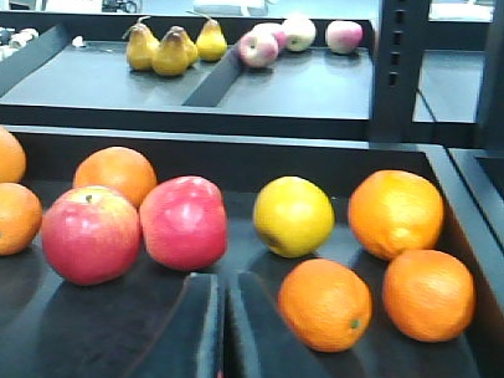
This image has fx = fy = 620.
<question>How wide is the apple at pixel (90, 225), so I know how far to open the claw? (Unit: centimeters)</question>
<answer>9.1 centimeters</answer>
